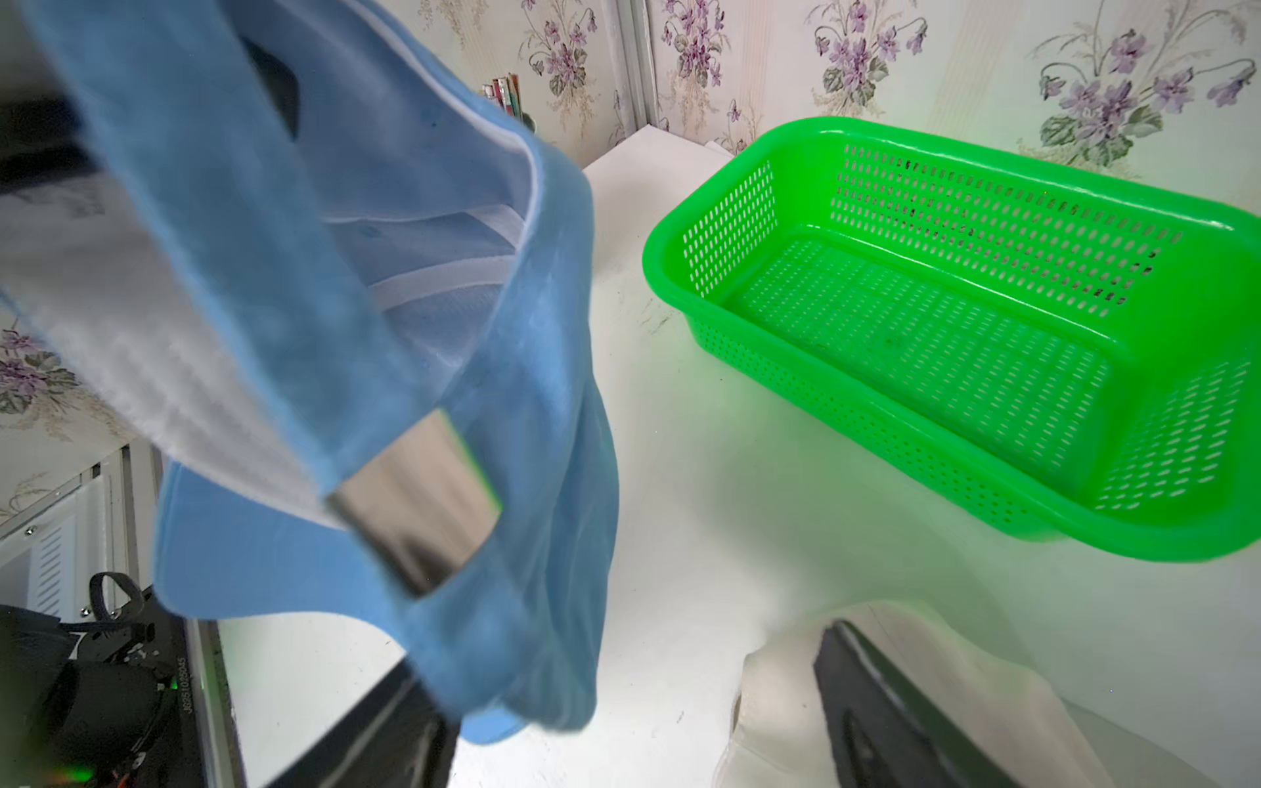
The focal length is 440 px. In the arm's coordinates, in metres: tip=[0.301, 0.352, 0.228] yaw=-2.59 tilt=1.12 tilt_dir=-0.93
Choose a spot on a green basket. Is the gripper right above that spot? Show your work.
Green basket: pixel (1005, 313)
Spot straight below the gripper: (699, 711)
Error right in the picture ≈ 0.284 m
Error up in the picture ≈ 0.267 m
Picture right, in the arm's axes = (cos(yaw), sin(yaw)) = (cos(-2.59), sin(-2.59)) = (-0.852, -0.524)
Picture up, in the arm's axes = (-sin(yaw), cos(yaw)) = (0.524, -0.852)
Move = error right * picture right + error up * picture up = 0.284 * (-0.852, -0.524) + 0.267 * (0.524, -0.852) = (-0.102, -0.376) m
New position = tip + move = (0.301, 0.352) + (-0.102, -0.376) = (0.199, -0.024) m
Distance to move = sqrt((-0.102)^2 + (-0.376)^2) = 0.390 m
Lined up (within 0.02 m)? 0.390 >= 0.02, so no
